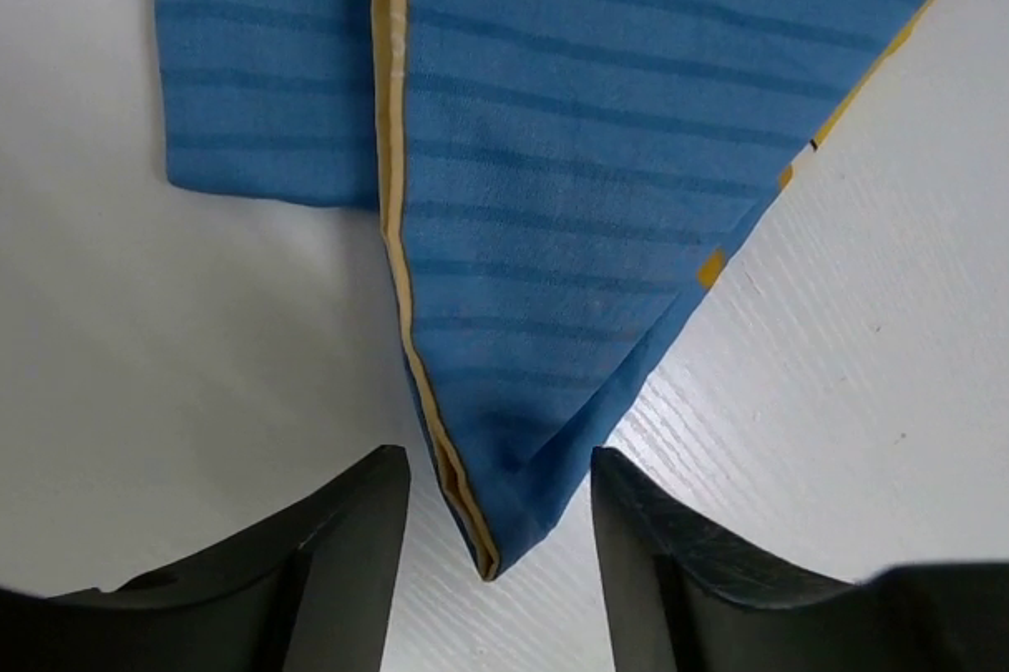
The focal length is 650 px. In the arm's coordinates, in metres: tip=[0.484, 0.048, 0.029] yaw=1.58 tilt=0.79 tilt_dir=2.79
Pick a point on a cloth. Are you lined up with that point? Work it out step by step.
Cloth: at (570, 150)
Spot straight below the gripper: (495, 458)
Gap right in the image ≈ 0.011 m
Gap up in the image ≈ 0.066 m
Image right, in the arm's axes = (cos(yaw), sin(yaw)) = (cos(1.58), sin(1.58)) = (-0.009, 1.000)
Image up, in the arm's axes = (-sin(yaw), cos(yaw)) = (-1.000, -0.009)
Move = gap right · image right + gap up · image up = 0.011 · (-0.009, 1.000) + 0.066 · (-1.000, -0.009) = (-0.066, 0.010) m
Target = tip + move = (0.484, 0.048) + (-0.066, 0.010) = (0.418, 0.058) m
Length of the move = √((-0.066)² + 0.010²) = 0.067 m
Lined up (within 0.02 m)? 0.067 ≥ 0.02, so no
